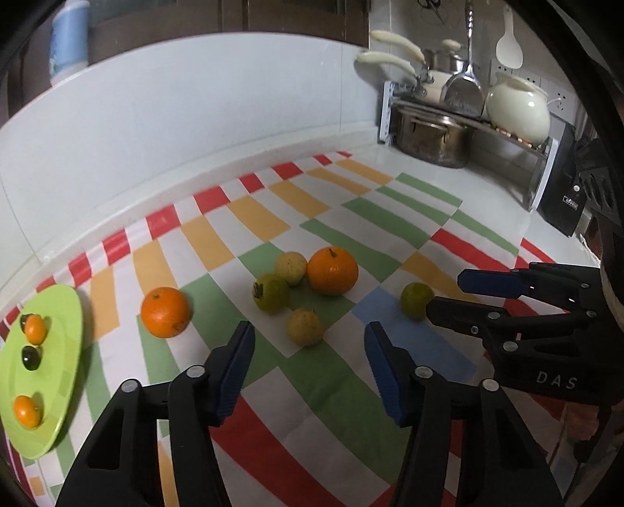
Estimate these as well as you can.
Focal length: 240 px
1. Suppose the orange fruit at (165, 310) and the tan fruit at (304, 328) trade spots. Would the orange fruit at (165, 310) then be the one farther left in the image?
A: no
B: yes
A: no
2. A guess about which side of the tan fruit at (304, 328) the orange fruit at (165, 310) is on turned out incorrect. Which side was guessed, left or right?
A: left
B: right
B: right
